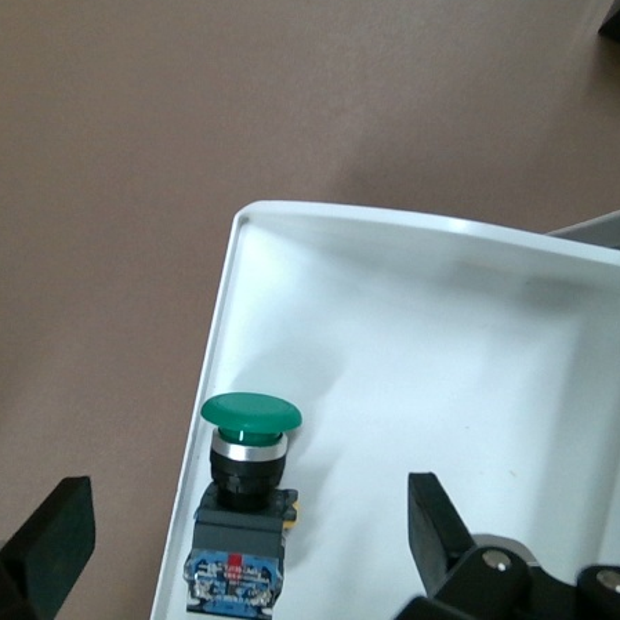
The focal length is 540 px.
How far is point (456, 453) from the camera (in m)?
0.216
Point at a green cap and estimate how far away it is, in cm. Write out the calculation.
Pixel: (250, 419)
Opposite edges: (200, 411), (299, 425)
Apparent size = sqrt((299 - 200)**2 + (425 - 411)**2) = 100 px
Physical size ~ 3.7 cm
Depth = focal length * physical size / apparent size = 540 * 3.7 / 100 = 20.0 cm
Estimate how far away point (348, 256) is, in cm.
21.9
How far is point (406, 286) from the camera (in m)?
0.218
